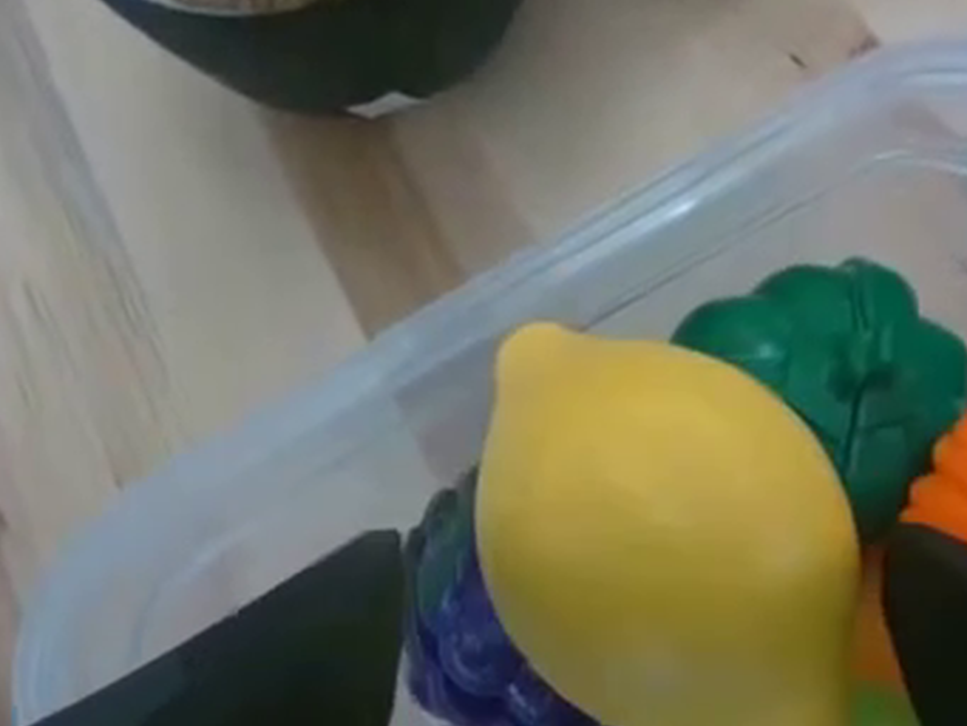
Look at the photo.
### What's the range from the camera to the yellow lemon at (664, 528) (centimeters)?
About 9.7 cm

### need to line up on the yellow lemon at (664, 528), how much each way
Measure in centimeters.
0.1 cm to the right / 0.9 cm up

